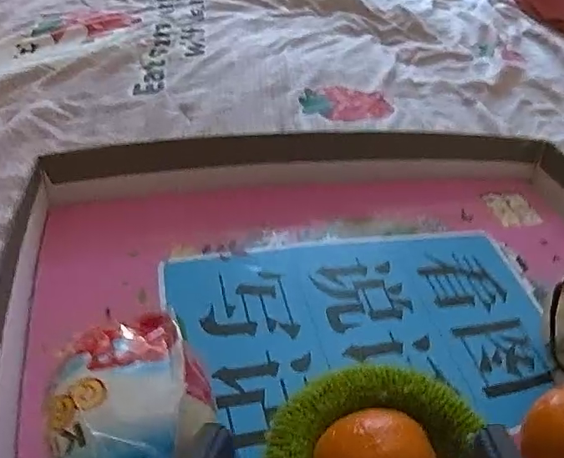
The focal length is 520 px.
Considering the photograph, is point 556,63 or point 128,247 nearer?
point 128,247

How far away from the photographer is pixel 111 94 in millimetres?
350

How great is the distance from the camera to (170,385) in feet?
0.391

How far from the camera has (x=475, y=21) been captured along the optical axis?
589 millimetres

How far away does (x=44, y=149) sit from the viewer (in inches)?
11.40

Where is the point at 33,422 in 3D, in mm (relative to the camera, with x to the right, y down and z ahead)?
(-90, 64, 157)

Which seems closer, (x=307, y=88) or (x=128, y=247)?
(x=128, y=247)

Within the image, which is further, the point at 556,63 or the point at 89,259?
the point at 556,63

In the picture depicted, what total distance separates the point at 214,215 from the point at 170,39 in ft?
0.812

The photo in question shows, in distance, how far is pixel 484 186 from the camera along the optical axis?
29.7cm

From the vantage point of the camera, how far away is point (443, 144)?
0.956ft

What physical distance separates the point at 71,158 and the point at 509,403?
0.757 ft

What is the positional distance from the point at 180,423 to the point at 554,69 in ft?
1.894

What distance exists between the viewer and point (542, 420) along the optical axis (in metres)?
0.145

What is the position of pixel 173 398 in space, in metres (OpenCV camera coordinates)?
(-0.027, 0.039, 0.117)

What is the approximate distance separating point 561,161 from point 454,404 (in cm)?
21.0

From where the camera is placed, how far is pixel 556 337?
17.0 cm

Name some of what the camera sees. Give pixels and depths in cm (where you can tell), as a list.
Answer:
- printed sheet (116, 45): 41.2 cm
- green fuzzy ring (301, 438)
- snack packet (116, 405): 11.2 cm
- pink tray (99, 220): 24.4 cm
